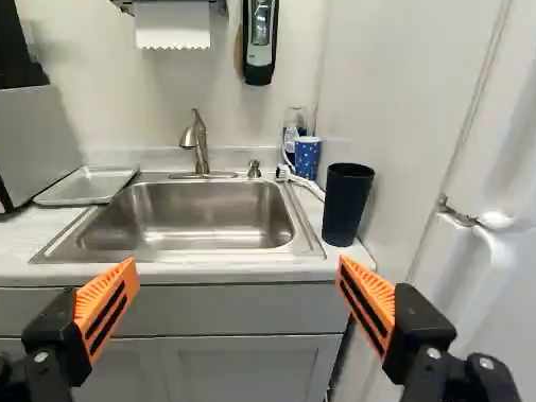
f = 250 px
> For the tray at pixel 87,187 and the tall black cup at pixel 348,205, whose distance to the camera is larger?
tray
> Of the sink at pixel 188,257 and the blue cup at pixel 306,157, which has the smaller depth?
sink
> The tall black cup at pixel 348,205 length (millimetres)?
178
